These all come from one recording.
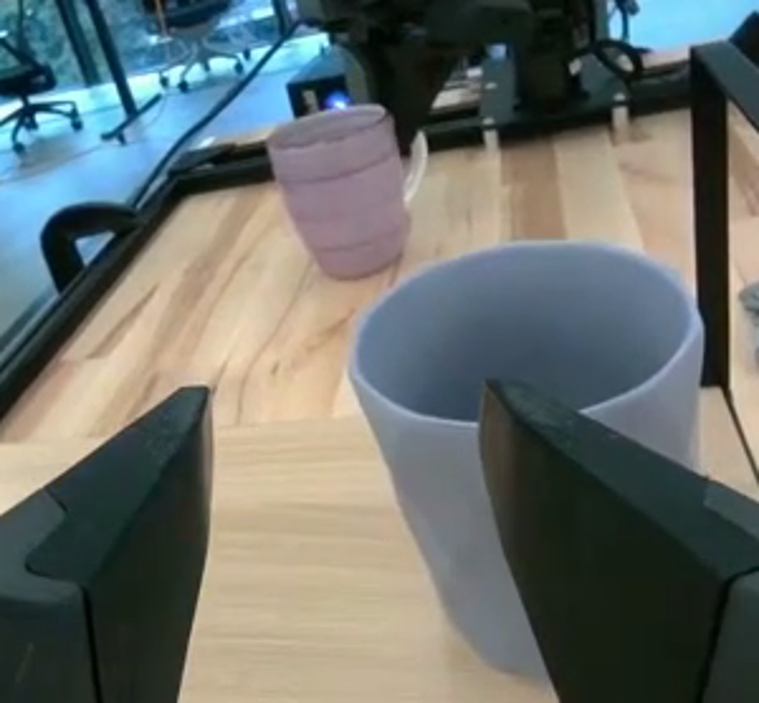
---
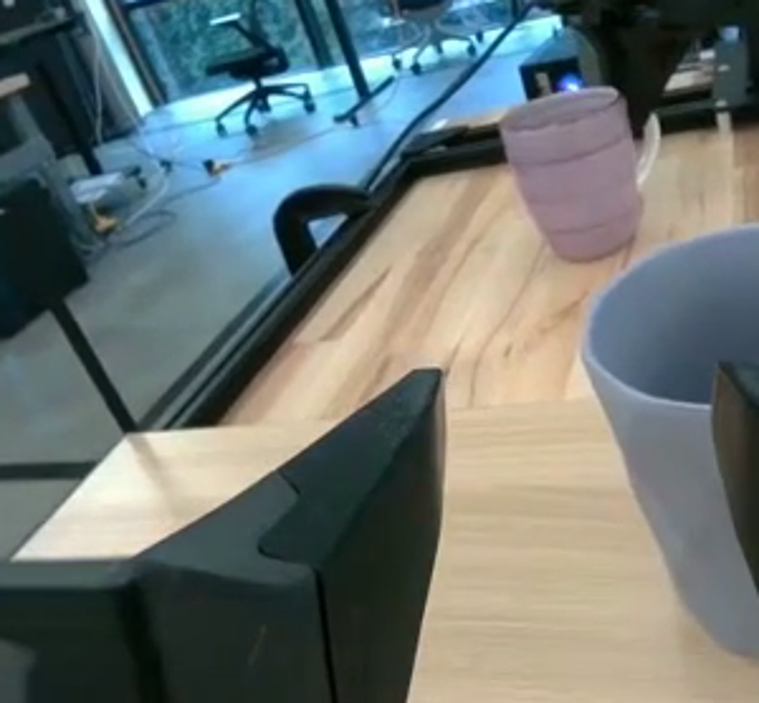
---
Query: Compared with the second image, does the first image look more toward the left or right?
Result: Right
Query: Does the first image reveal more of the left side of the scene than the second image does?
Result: No
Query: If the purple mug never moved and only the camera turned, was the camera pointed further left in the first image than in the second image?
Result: No
